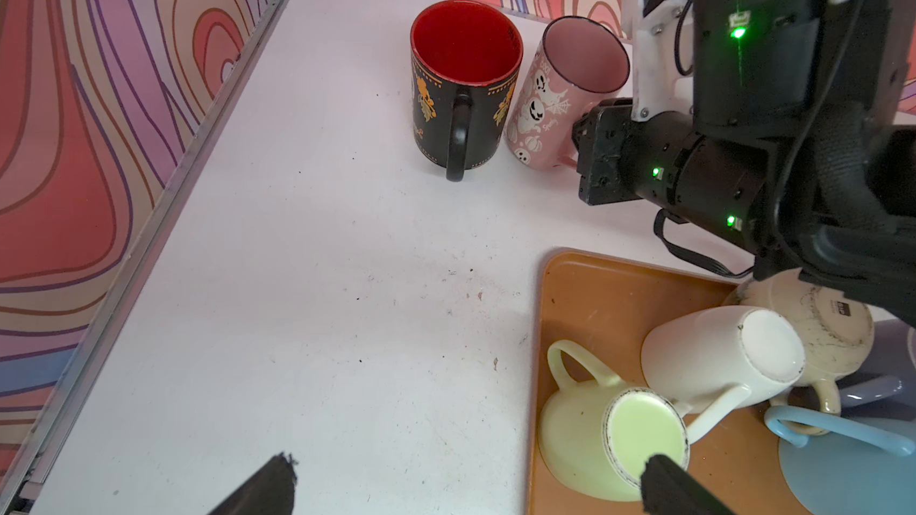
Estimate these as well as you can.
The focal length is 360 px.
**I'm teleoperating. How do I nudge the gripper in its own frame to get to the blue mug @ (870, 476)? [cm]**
31 centimeters right; 16 centimeters down; 12 centimeters forward

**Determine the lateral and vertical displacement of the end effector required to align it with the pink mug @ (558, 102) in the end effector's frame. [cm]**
9 centimeters right; 7 centimeters up

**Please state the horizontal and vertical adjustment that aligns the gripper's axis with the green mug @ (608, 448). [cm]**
9 centimeters right; 10 centimeters down

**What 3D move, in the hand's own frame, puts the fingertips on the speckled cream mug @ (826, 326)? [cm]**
29 centimeters right; 8 centimeters down; 18 centimeters forward

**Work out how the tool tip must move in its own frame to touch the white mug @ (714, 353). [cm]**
19 centimeters right; 9 centimeters down; 16 centimeters forward

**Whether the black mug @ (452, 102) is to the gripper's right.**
nope

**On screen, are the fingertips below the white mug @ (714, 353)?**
yep

